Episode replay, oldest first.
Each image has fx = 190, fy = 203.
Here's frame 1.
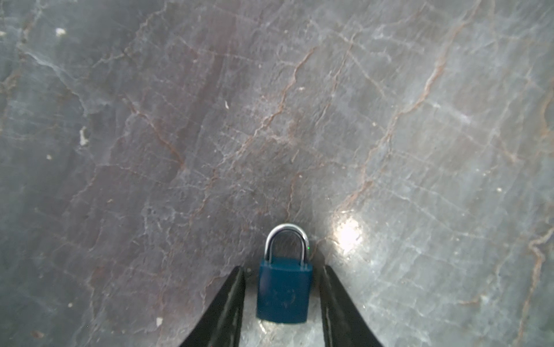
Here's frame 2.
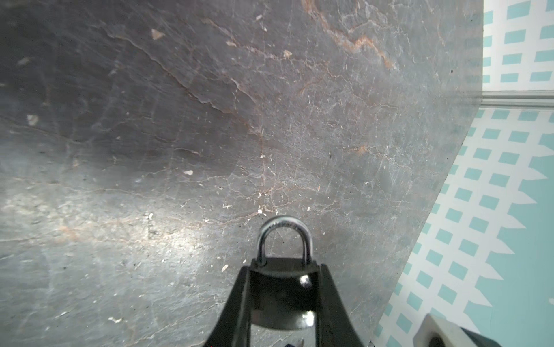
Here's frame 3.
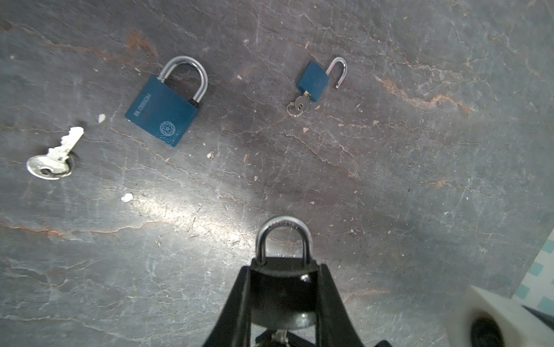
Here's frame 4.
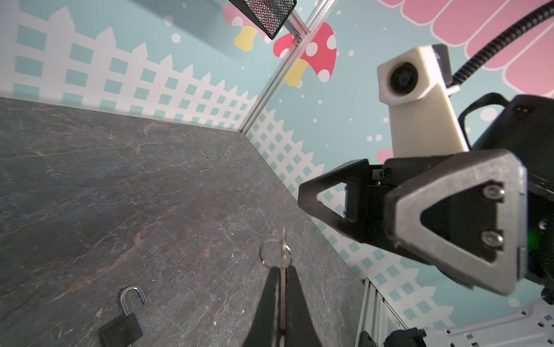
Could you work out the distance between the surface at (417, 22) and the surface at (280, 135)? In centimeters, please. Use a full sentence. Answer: The direct distance between the surface at (417, 22) and the surface at (280, 135) works out to 54.2 centimetres.
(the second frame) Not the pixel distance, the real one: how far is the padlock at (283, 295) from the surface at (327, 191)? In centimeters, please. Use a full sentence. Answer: The real-world distance between the padlock at (283, 295) and the surface at (327, 191) is approximately 16.3 centimetres.
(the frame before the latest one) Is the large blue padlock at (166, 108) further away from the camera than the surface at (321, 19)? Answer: Nope
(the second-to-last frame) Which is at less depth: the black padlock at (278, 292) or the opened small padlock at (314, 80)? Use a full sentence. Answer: In the comparison between the black padlock at (278, 292) and the opened small padlock at (314, 80), the closer to the camera is the black padlock.
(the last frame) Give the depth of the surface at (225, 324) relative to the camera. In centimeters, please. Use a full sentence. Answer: Seen from the camera, the surface at (225, 324) lies at a depth of 30.2 centimetres.
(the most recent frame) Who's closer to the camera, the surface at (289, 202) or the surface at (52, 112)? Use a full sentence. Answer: Of the surface at (289, 202) and the surface at (52, 112), the shallower in depth is the surface at (52, 112).
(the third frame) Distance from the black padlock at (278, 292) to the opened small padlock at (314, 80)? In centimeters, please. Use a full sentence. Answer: The distance of the opened small padlock at (314, 80) from the black padlock at (278, 292) is about 16.3 centimetres.
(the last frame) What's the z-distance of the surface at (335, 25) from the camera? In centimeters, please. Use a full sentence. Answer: The surface at (335, 25) is at a depth of 68.1 centimetres.
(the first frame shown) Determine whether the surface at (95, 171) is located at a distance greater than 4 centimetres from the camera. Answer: Yep
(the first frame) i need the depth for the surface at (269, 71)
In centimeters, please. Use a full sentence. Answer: The distance between the camera and the surface at (269, 71) comes out to 9.2 centimetres.
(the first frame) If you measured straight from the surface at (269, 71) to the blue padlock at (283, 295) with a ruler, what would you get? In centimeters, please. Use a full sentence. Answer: Measured in 3D, the distance from the surface at (269, 71) to the blue padlock at (283, 295) is 9.7 centimetres.
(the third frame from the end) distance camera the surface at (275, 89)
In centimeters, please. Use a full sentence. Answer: Along the camera's viewing axis, the surface at (275, 89) is 15.6 centimetres out.
